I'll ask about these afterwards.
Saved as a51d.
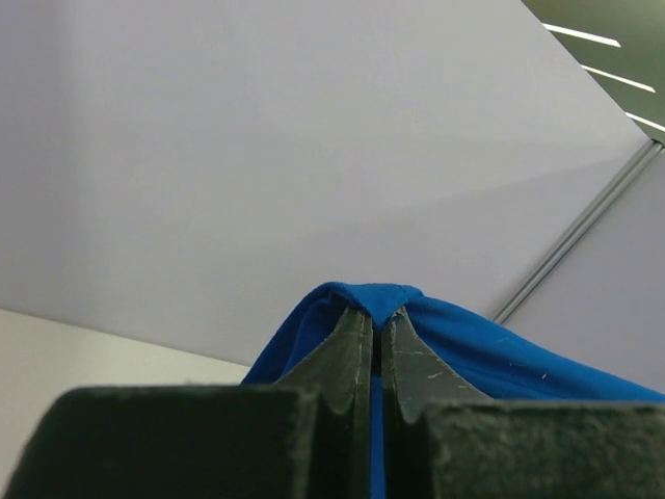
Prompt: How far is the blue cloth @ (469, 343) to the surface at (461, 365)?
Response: 9 mm

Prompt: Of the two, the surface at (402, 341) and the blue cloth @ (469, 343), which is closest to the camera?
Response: the surface at (402, 341)

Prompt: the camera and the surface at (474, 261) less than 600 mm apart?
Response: no

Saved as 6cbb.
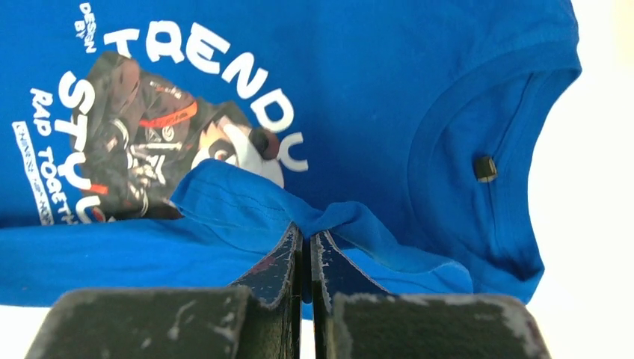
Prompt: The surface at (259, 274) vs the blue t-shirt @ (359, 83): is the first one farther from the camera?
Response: no

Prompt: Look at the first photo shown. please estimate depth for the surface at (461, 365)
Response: 164 mm

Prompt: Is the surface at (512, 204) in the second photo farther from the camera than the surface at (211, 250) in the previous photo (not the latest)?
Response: no

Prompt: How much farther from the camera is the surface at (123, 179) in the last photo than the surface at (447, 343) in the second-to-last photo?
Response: 113 mm

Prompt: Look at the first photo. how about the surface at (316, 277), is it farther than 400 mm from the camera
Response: yes

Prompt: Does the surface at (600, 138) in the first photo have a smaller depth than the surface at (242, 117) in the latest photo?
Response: no

